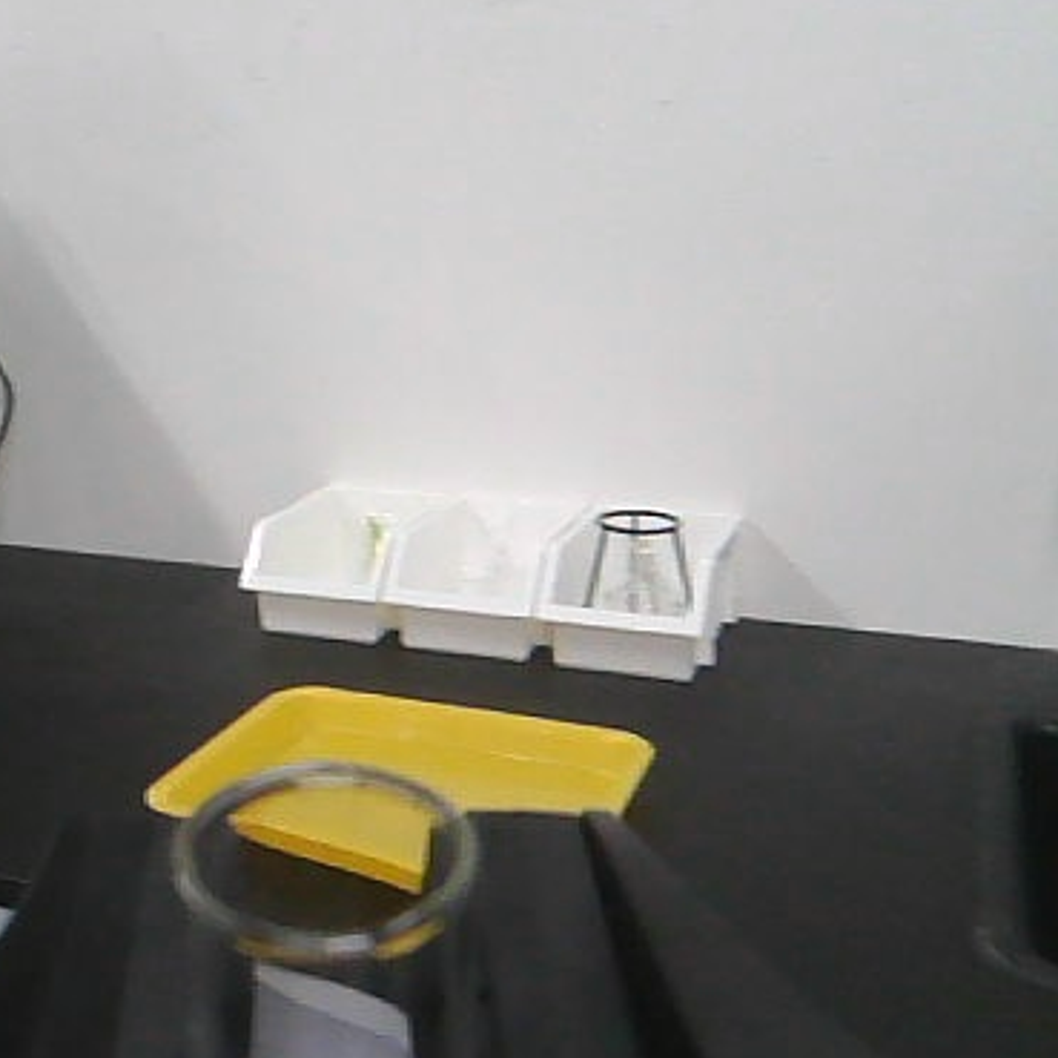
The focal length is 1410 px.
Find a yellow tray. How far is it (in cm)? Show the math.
Pixel: (480, 755)
Endpoints: (193, 752), (651, 749)
Apparent size = sqrt((651 - 193)^2 + (752 - 749)^2) = 458 px
Physical size: about 35.6 cm
Distance = focal length * physical size / apparent size = 1410 * 35.6 / 458 = 109.6 cm
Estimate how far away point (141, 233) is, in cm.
166.3
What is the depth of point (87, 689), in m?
1.339
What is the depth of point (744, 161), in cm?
138.1
